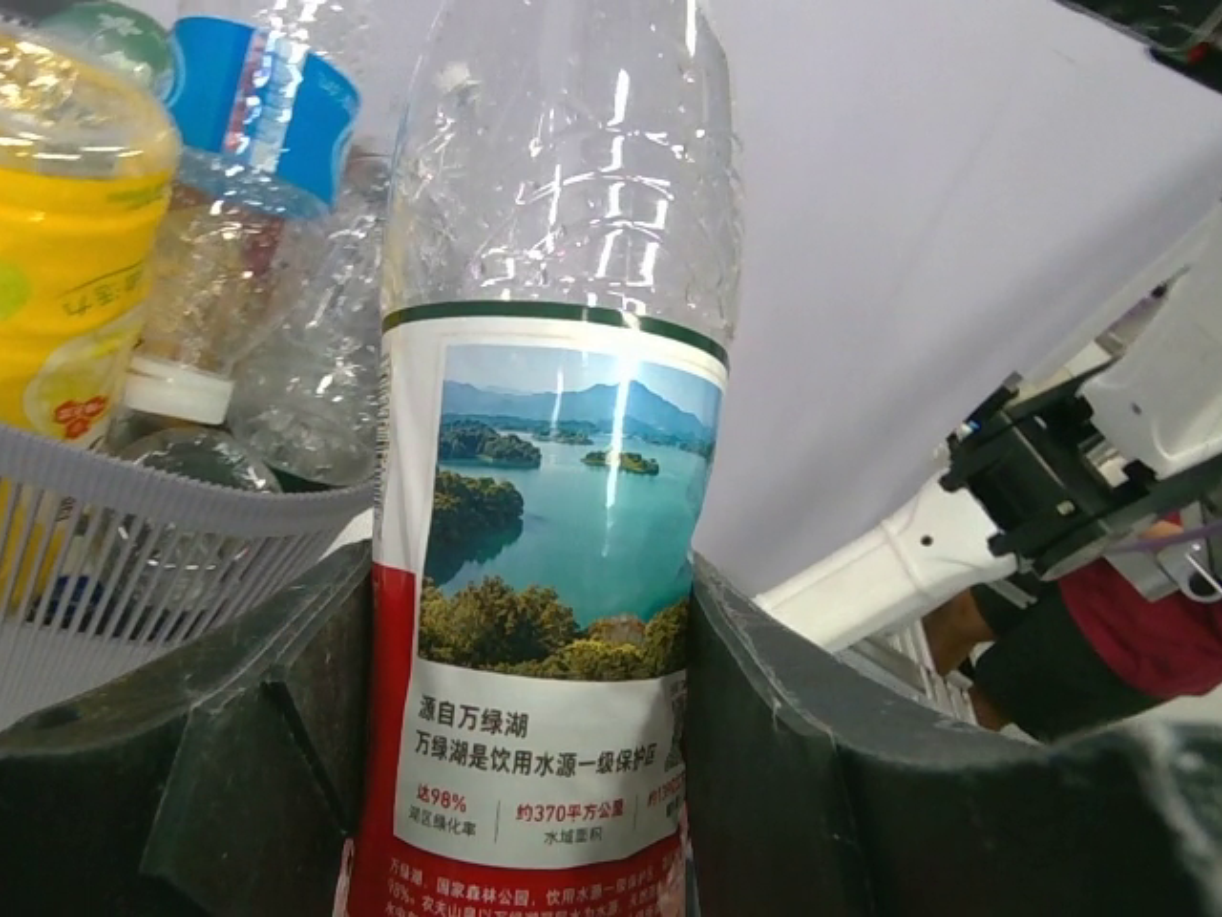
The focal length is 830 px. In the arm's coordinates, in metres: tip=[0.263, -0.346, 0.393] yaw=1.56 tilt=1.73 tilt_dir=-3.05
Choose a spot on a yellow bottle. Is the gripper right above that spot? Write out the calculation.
Yellow bottle: pixel (10, 144)
Where the gripper would land: (527, 560)
Offset right in the image ≈ -0.121 m
Offset up in the image ≈ 0.076 m
Image right, in the arm's axes = (cos(yaw), sin(yaw)) = (cos(1.56), sin(1.56)) = (0.011, 1.000)
Image up, in the arm's axes = (-sin(yaw), cos(yaw)) = (-1.000, 0.011)
Move = offset right · image right + offset up · image up = -0.121 · (0.011, 1.000) + 0.076 · (-1.000, 0.011) = (-0.077, -0.120) m
Goal = tip + move = (0.263, -0.346) + (-0.077, -0.120) = (0.186, -0.466) m
Length of the move = √((-0.077)² + (-0.120)²) = 0.143 m
Lined up (within 0.02 m)? 0.143 ≥ 0.02, so no
